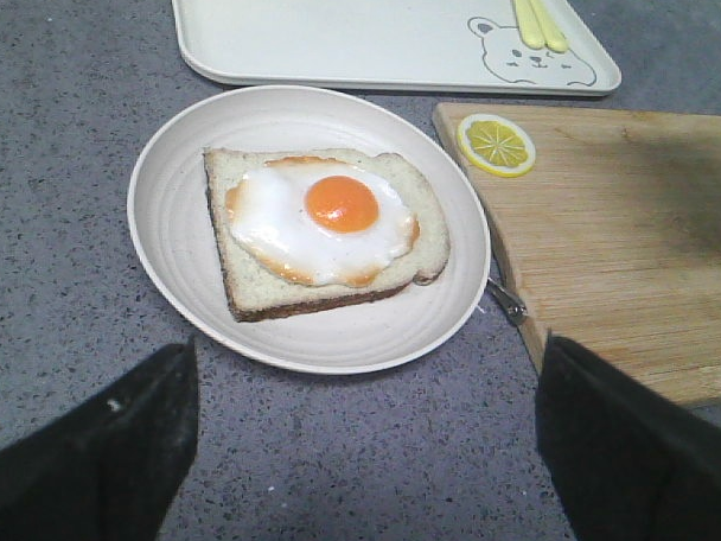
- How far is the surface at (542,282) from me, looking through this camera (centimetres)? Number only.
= 35.0
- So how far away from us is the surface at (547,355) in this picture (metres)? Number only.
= 0.103
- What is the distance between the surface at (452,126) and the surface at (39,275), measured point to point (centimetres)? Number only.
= 27.5
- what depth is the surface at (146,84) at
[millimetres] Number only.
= 375
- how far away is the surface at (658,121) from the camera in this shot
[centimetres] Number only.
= 48.2
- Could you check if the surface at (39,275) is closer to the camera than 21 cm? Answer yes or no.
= no
